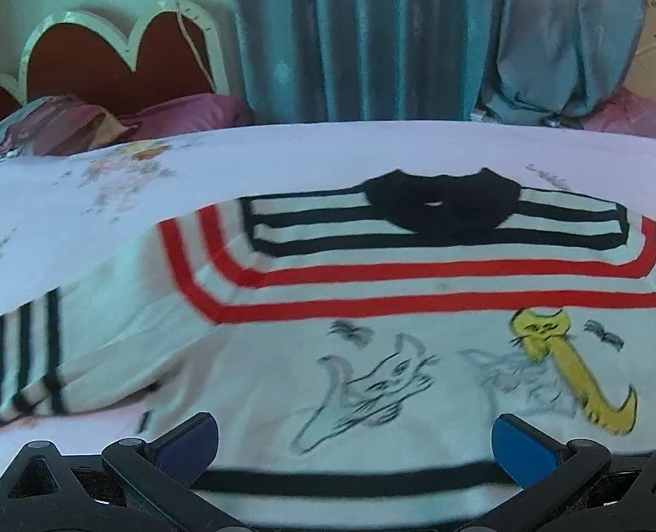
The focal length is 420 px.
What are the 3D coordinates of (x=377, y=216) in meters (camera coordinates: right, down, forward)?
(0.045, -0.046, 0.381)

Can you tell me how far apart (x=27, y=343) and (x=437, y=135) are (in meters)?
0.517

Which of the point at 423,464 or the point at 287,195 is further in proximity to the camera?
the point at 287,195

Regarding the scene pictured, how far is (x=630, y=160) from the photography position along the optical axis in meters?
0.442

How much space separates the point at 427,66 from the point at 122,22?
1239mm

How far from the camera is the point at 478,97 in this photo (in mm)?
1368

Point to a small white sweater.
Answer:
(412,377)

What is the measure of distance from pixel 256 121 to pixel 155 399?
58.87 inches

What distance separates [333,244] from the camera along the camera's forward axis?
359 mm

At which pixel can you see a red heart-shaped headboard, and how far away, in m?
[116,59], 1.436 m

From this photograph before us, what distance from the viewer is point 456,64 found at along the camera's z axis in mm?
1358

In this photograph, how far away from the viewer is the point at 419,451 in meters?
0.217

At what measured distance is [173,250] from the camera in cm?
36.2

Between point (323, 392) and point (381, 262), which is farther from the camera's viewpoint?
point (381, 262)

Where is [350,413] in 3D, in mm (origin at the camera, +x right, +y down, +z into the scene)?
(13, 89, 243)

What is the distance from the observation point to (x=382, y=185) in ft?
1.347

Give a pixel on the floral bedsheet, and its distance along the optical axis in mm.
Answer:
(77,193), 499 mm

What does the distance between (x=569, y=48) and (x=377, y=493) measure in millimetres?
1563

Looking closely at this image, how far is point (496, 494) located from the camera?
0.606 ft

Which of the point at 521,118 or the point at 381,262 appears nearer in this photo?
the point at 381,262
